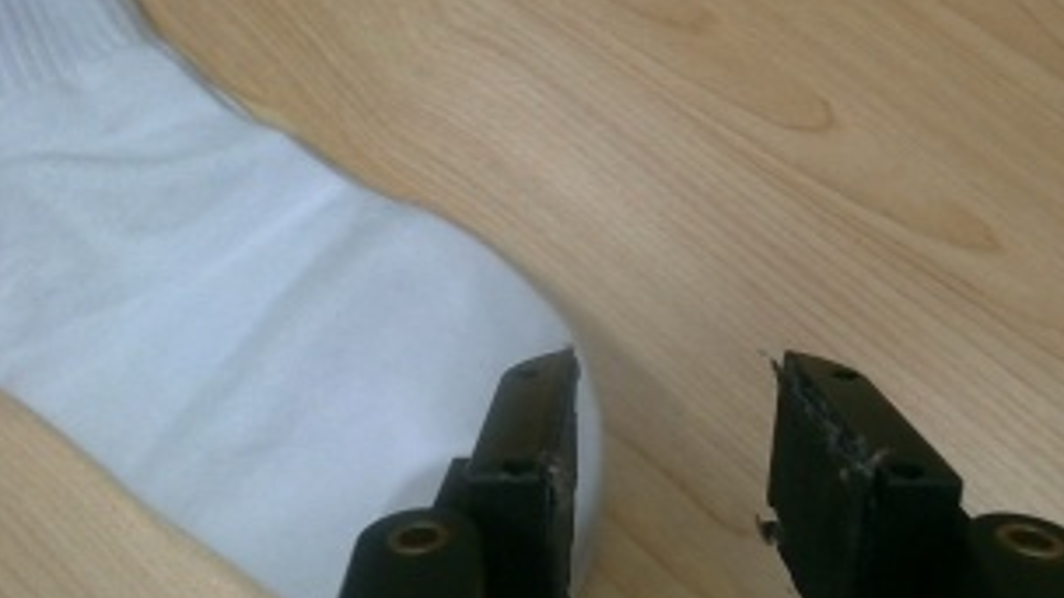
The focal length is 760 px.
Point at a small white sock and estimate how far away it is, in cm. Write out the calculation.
Pixel: (260, 330)
Endpoints: (32, 407), (244, 120)
Span in pixels = sqrt((244 - 32)^2 + (407 - 120)^2) = 357 px
Actual span: about 8.1 cm
Distance = focal length * actual span / span in pixels = 760 * 8.1 / 357 = 17.2 cm
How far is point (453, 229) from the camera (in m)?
0.18
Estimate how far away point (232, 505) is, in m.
0.16
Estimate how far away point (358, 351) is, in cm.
16.8
